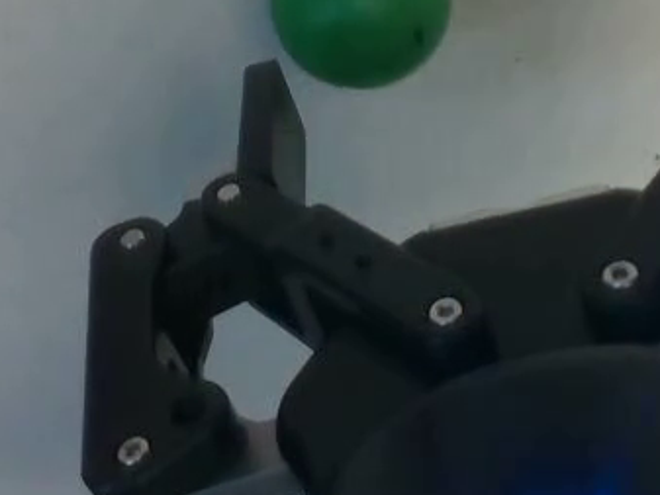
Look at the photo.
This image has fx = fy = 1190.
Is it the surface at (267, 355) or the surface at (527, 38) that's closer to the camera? the surface at (527, 38)
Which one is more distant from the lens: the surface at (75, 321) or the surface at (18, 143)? the surface at (75, 321)
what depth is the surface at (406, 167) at approx. 35 cm
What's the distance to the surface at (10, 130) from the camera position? approx. 33 cm
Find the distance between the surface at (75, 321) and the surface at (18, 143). approx. 8 cm
